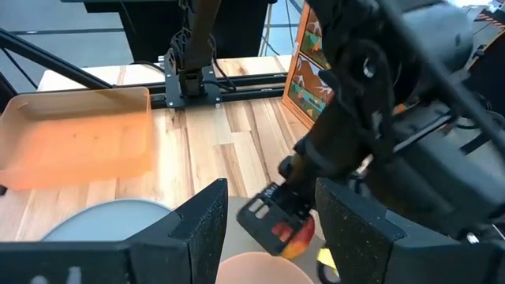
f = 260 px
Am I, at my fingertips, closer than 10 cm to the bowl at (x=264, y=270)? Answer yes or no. no
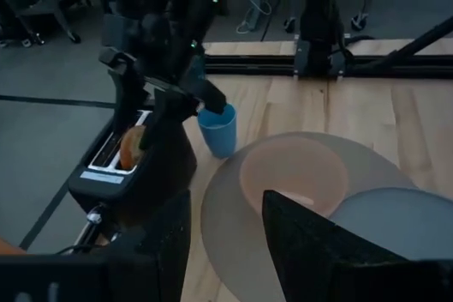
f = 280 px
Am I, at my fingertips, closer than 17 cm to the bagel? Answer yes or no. no
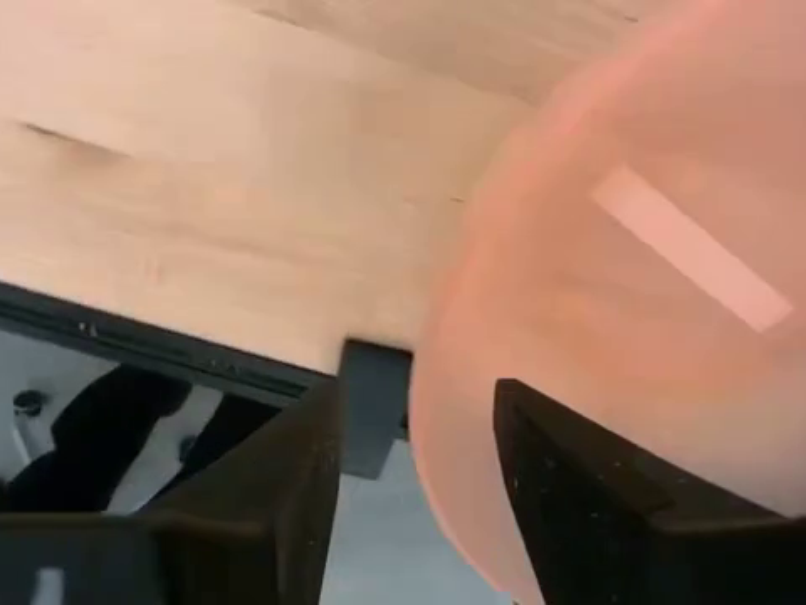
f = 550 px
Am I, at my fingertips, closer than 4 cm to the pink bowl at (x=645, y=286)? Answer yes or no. no
